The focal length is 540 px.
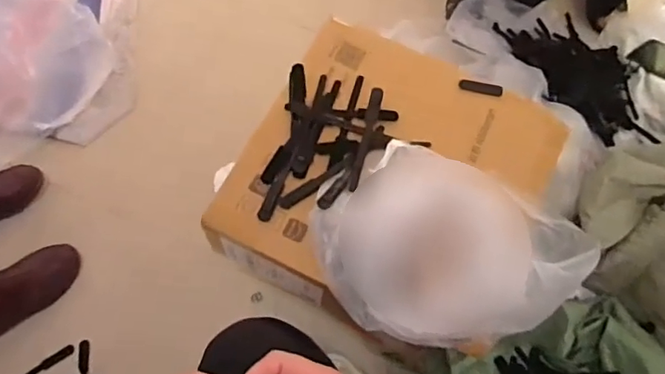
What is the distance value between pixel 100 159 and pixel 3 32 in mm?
322

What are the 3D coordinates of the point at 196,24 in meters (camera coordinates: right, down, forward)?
(-0.269, -0.322, 1.069)

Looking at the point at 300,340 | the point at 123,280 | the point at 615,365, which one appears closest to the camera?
the point at 300,340

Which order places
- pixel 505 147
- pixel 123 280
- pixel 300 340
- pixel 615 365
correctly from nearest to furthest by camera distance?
pixel 300 340
pixel 505 147
pixel 615 365
pixel 123 280

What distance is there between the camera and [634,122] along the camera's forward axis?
105.5 centimetres

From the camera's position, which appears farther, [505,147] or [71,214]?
[71,214]

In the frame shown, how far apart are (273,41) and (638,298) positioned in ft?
2.63

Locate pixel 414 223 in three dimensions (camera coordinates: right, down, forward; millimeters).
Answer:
(88, 40, 584)

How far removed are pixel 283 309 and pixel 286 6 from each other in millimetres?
583

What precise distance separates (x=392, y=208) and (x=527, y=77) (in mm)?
549

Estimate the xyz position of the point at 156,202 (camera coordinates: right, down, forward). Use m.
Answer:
(-0.364, 0.033, 1.117)

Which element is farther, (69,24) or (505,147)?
(69,24)

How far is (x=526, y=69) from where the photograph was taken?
1020 mm

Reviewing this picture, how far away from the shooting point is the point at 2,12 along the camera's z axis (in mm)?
1103

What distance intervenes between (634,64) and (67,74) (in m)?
1.15

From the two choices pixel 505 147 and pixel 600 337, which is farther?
pixel 600 337

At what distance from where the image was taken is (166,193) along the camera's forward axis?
1124mm

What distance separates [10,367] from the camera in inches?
34.85

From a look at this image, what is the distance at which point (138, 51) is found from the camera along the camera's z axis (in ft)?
3.57

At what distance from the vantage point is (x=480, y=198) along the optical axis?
598mm

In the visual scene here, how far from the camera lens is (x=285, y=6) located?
1066 millimetres

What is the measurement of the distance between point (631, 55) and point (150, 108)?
1000 mm

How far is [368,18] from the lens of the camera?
1060 mm
